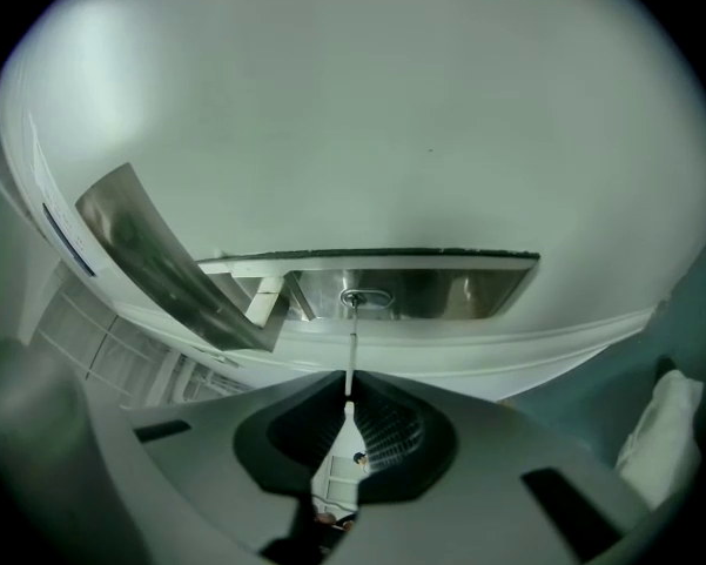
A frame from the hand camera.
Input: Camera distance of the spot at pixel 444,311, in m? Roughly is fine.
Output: 0.13 meters
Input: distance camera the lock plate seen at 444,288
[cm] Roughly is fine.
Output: 11 centimeters
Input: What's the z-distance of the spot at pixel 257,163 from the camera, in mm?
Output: 71 millimeters
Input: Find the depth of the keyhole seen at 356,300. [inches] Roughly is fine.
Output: 5 inches
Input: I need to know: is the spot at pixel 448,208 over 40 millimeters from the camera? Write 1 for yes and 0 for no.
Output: 1
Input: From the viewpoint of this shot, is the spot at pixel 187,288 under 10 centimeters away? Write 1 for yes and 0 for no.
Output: 1
